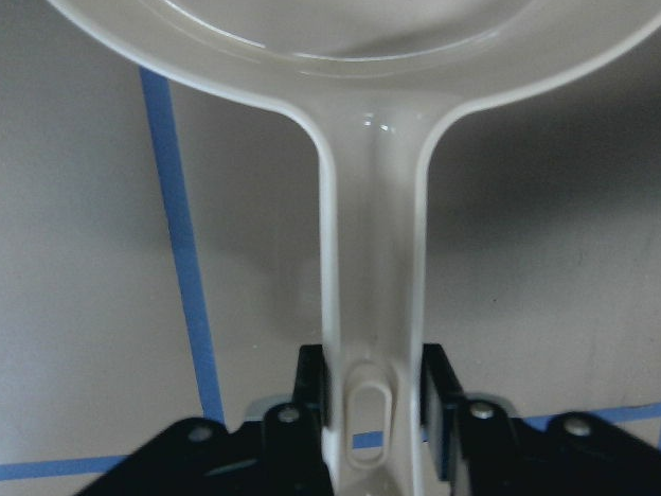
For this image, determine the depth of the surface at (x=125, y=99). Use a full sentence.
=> In camera coordinates, the surface at (x=125, y=99) has a depth of 7.5 inches.
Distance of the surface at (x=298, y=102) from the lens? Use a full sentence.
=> Along the camera's viewing axis, the surface at (x=298, y=102) is 5.7 inches out.
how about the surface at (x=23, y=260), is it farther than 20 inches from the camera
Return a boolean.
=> false
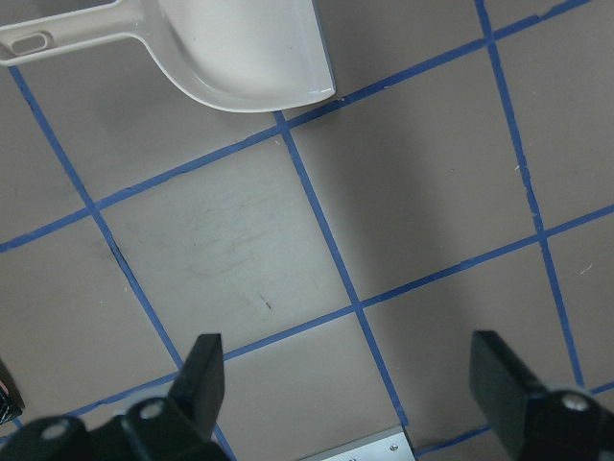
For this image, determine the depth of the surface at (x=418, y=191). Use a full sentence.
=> In camera coordinates, the surface at (x=418, y=191) has a depth of 20.5 inches.
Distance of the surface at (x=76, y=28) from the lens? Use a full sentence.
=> Along the camera's viewing axis, the surface at (x=76, y=28) is 15.5 inches out.
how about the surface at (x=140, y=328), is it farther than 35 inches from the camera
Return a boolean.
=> false
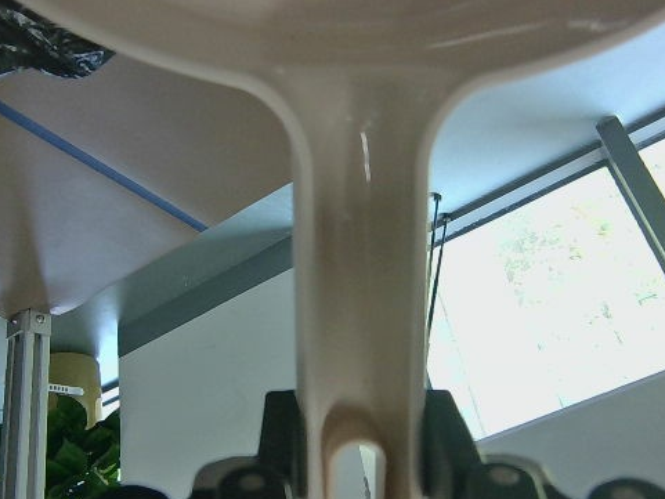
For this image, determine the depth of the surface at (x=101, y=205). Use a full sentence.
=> In camera coordinates, the surface at (x=101, y=205) has a depth of 21.5 inches.
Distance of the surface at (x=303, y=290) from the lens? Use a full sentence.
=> Along the camera's viewing axis, the surface at (x=303, y=290) is 5.9 inches out.
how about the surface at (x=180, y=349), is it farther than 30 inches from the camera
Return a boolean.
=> true
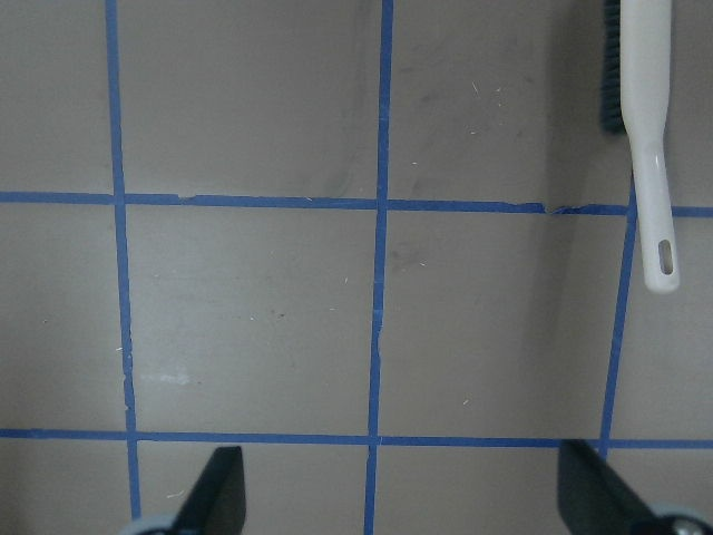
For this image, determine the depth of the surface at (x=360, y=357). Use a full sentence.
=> In camera coordinates, the surface at (x=360, y=357) has a depth of 20.1 inches.
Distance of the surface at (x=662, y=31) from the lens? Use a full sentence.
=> Along the camera's viewing axis, the surface at (x=662, y=31) is 16.2 inches out.
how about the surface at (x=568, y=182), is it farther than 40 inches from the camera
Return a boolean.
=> false
